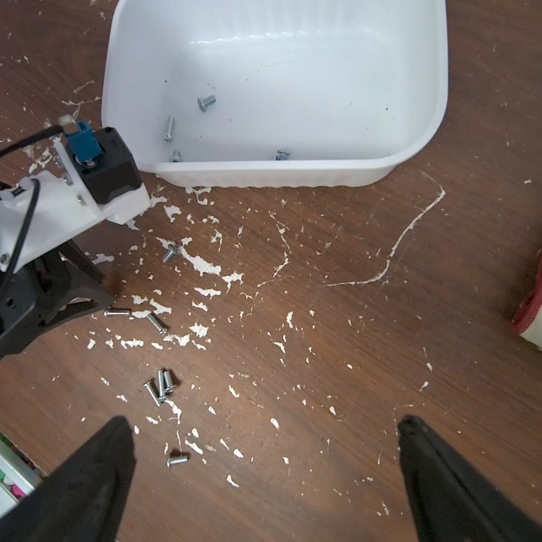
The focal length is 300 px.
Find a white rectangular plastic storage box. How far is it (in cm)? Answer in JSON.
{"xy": [324, 76], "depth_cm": 27.4}
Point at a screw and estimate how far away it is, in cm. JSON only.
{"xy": [174, 460], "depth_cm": 25.0}
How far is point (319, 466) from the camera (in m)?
0.239
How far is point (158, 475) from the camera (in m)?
0.255
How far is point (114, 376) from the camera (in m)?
0.271
